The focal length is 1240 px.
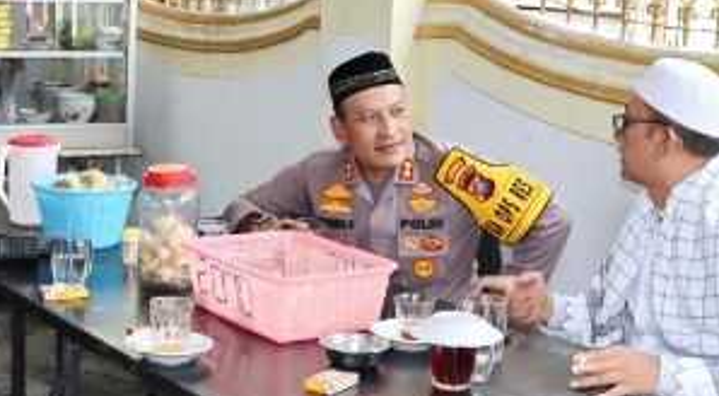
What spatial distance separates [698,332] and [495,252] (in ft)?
3.05

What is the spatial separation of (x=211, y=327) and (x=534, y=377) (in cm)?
66

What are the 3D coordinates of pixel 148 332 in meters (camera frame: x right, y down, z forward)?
(-0.41, 0.26, 2.38)

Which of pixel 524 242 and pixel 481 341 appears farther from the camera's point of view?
pixel 524 242

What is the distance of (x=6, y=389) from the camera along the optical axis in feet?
15.4

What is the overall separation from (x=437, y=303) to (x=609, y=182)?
1057 mm

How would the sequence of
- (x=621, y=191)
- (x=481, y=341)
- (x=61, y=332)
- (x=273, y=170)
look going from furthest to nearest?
(x=273, y=170)
(x=621, y=191)
(x=61, y=332)
(x=481, y=341)

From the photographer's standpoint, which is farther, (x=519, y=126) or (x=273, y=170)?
(x=273, y=170)

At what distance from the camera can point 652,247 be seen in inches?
106

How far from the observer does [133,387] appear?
4755 millimetres

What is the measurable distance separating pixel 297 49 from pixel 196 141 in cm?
121

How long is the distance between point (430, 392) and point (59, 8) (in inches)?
175

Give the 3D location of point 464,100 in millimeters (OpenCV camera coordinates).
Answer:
(338, -320, 4095)

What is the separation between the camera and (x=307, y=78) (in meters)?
4.85

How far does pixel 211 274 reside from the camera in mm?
2604

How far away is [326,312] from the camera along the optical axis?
250 centimetres

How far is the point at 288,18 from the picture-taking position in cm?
496

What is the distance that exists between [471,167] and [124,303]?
93 cm

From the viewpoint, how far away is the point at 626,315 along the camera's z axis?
2.86 metres

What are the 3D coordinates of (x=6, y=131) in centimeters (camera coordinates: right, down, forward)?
(-175, -33, 600)

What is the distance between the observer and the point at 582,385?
7.62 ft

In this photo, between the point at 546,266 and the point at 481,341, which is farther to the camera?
the point at 546,266

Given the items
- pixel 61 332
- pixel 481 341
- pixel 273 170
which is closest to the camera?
pixel 481 341
